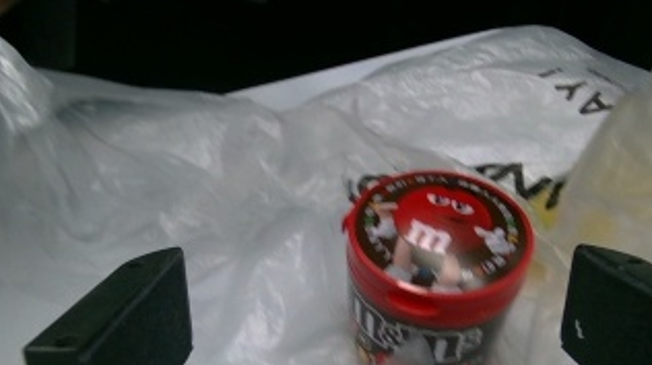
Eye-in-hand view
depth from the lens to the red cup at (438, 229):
15.4cm
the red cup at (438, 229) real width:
5.7cm
